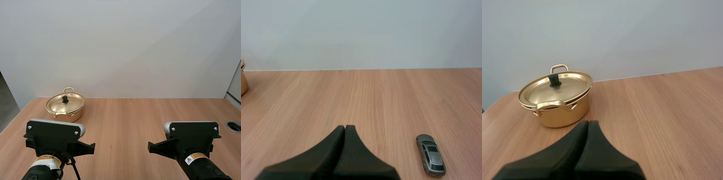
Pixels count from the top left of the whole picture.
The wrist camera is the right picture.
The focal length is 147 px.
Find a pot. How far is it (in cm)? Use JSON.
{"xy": [559, 113], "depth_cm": 29.4}
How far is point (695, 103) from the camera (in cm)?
34.2
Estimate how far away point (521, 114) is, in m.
0.39
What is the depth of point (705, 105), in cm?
33.1
